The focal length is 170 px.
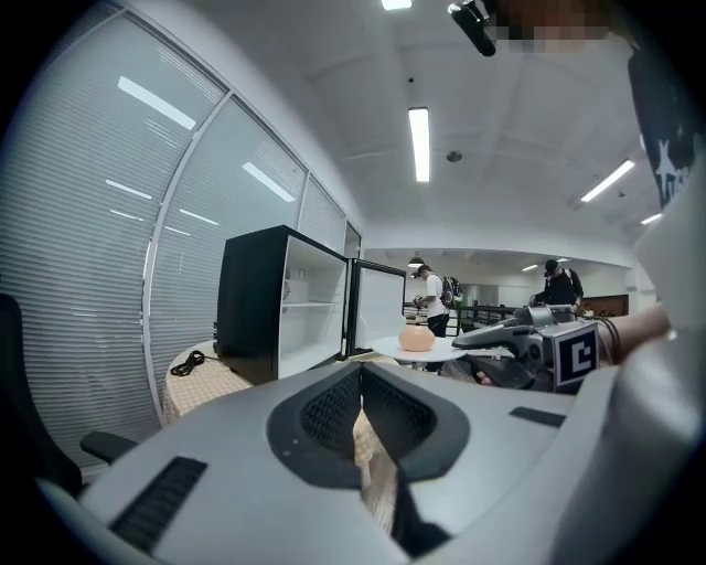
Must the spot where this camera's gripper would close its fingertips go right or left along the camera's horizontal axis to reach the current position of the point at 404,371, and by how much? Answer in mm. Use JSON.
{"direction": "right", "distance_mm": 22}

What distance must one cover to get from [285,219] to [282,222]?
4.9 centimetres

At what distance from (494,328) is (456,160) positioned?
96.98 inches

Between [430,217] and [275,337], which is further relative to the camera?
[430,217]

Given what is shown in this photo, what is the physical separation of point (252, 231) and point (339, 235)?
4.949ft

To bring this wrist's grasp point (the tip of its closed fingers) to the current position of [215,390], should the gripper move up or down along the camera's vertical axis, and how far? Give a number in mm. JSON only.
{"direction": "down", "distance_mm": 258}

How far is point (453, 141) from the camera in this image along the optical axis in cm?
196.2

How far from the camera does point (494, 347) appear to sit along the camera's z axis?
17.6cm

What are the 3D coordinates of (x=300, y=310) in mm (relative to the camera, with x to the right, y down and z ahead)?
(-262, 140, 791)

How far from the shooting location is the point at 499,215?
2.632m

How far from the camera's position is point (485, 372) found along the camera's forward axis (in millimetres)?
166

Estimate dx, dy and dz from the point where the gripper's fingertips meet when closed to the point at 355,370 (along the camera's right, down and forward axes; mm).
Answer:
(-7, 2, -12)

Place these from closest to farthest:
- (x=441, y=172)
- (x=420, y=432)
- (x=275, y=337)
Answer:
(x=420, y=432), (x=275, y=337), (x=441, y=172)

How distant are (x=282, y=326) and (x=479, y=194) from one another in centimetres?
410.2

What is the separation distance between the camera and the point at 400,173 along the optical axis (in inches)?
110.55

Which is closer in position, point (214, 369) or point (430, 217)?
point (214, 369)

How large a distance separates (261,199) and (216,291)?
30.17 inches

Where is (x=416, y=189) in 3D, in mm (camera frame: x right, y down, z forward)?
(1329, -1986, 3182)

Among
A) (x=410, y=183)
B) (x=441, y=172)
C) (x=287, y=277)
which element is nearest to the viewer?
(x=287, y=277)

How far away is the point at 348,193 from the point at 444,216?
76.99 inches

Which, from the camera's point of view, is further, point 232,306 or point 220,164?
point 220,164

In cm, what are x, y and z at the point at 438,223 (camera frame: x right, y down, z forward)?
(168.7, -117.5, 303.9)

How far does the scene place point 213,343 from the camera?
1.949ft

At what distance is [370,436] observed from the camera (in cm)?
31.1

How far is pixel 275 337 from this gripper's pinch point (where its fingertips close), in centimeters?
37.4

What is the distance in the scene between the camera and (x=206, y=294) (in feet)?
2.619

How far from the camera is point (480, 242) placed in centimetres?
276.1
